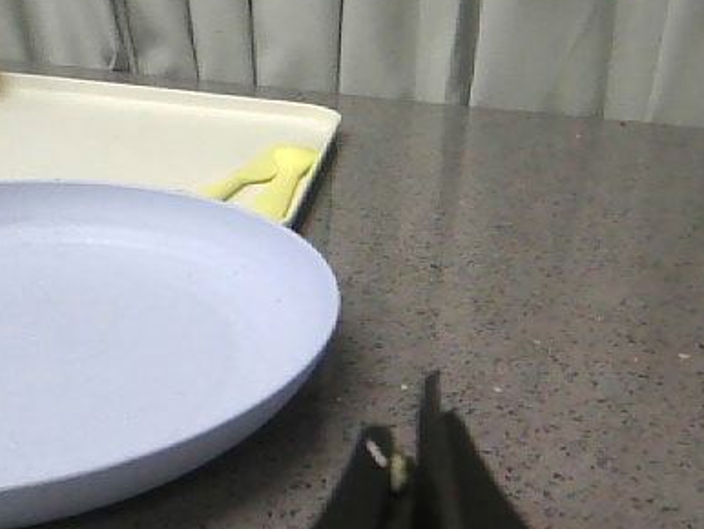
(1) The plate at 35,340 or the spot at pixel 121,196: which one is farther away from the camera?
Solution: spot at pixel 121,196
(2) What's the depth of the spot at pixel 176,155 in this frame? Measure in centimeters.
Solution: 55.6
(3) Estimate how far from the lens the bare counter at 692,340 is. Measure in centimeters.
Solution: 37.9
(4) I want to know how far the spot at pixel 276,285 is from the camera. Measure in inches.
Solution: 14.2
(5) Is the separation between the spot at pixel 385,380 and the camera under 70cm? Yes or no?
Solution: yes
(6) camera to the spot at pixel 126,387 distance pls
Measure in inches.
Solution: 12.3
